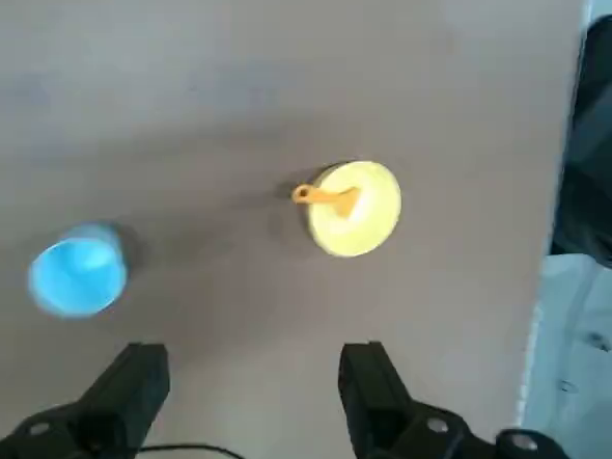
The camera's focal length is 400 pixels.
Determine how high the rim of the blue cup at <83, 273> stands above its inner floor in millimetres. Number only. 78
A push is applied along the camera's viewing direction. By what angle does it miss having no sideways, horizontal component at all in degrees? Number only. 29
